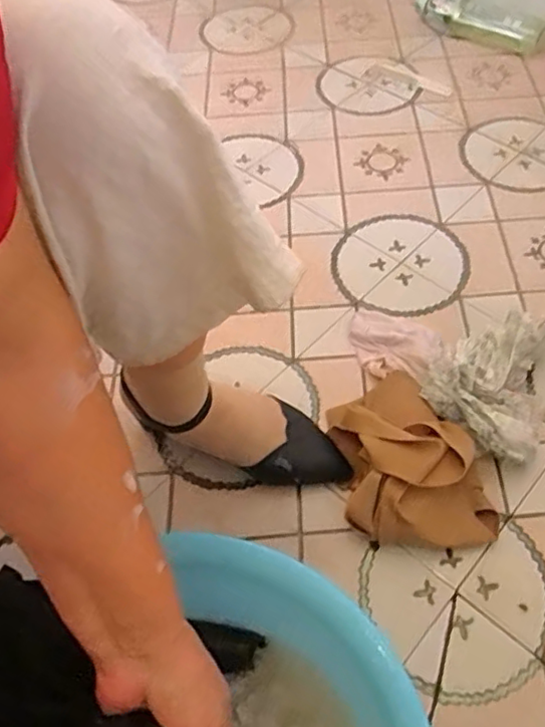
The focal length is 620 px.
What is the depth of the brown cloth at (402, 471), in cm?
62.7
